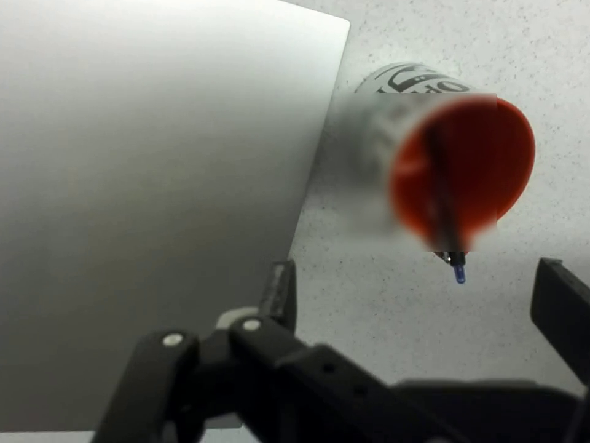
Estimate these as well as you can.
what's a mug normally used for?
drinking hot drinks
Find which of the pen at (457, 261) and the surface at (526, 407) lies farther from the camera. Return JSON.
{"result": "pen at (457, 261)"}
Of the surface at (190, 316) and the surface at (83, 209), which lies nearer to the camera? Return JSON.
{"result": "surface at (83, 209)"}
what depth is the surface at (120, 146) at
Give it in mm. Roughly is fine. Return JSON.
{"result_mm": 286}
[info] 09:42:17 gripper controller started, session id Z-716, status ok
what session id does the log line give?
Z-716
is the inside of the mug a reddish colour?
yes, the inside of the mug is a reddish orange.
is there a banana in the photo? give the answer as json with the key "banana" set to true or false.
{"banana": false}
